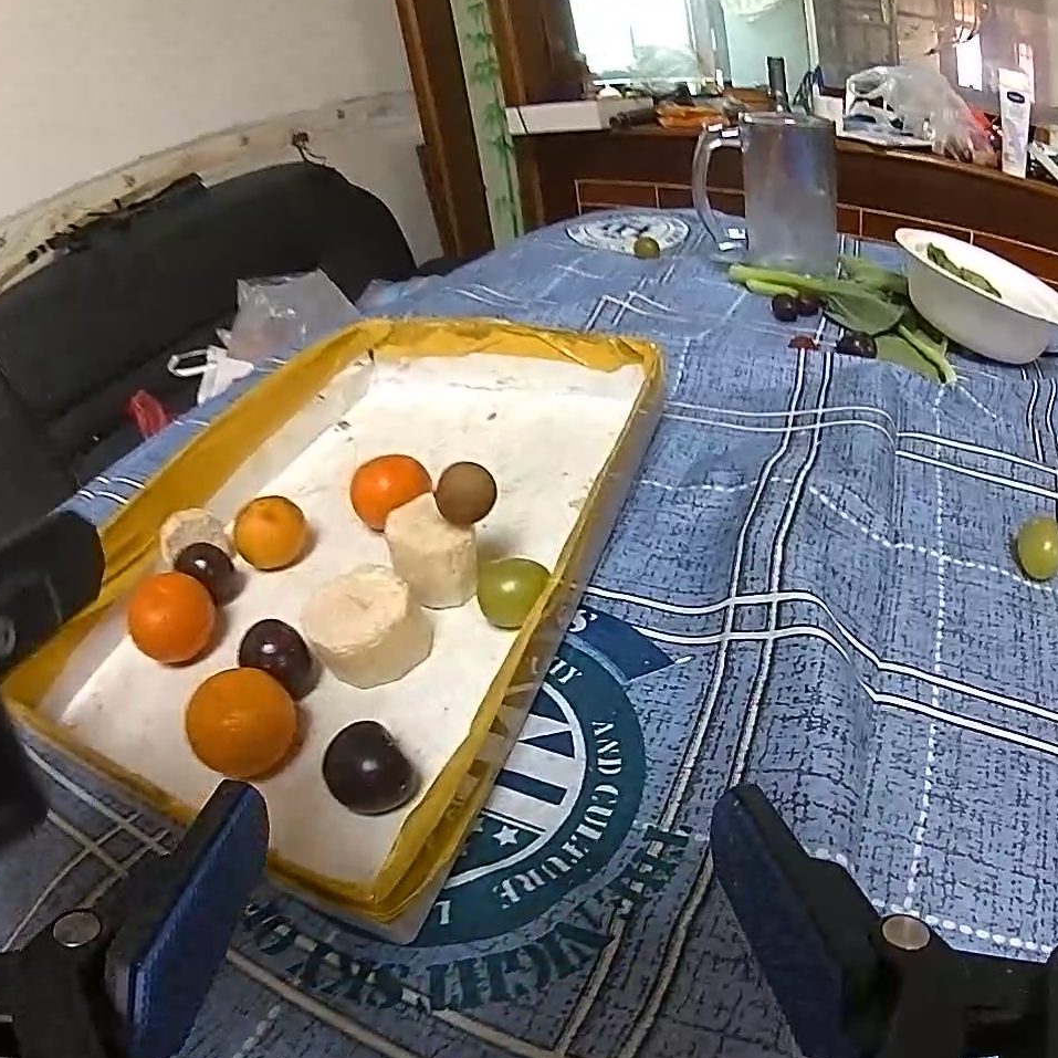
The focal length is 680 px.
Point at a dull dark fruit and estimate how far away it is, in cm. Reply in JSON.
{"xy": [365, 770], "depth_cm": 18.1}
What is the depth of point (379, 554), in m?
0.280
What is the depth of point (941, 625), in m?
0.205
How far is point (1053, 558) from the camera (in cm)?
20.1
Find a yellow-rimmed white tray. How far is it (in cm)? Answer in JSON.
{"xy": [555, 410], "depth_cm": 34.3}
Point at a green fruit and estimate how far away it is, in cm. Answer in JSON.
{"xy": [512, 585], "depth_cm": 22.5}
